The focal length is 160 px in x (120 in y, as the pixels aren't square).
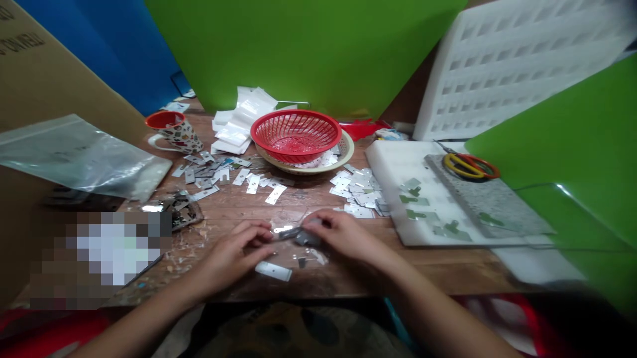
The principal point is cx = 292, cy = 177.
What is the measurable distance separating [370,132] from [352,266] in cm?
52.9

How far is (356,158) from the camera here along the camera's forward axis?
1.549ft

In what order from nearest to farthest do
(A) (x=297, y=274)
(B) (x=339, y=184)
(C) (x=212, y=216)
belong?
1. (A) (x=297, y=274)
2. (C) (x=212, y=216)
3. (B) (x=339, y=184)

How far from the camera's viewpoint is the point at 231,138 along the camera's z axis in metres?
0.444

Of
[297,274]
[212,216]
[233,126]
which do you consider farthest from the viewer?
[233,126]

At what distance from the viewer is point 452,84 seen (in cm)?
36.9

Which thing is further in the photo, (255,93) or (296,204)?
(255,93)

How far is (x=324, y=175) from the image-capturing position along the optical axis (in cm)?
42.0

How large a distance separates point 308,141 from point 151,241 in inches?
17.21

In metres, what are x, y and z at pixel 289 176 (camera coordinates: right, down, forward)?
(-0.007, -0.004, 0.412)

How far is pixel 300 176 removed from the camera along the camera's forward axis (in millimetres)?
412

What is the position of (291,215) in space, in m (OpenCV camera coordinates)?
(-0.002, 0.113, 0.349)

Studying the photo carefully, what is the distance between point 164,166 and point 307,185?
35.7cm

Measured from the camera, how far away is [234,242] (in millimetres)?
216

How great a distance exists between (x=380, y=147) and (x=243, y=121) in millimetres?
395

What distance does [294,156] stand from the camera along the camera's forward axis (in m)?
0.305

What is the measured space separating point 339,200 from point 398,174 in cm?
15.7

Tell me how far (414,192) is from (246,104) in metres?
0.519

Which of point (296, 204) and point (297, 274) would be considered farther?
point (296, 204)

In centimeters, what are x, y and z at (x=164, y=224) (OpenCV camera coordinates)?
(-24.3, 11.8, 29.7)

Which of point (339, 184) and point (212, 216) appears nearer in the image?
point (212, 216)

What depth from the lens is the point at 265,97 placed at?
45.9 cm

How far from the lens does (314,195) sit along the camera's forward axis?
1.259 ft
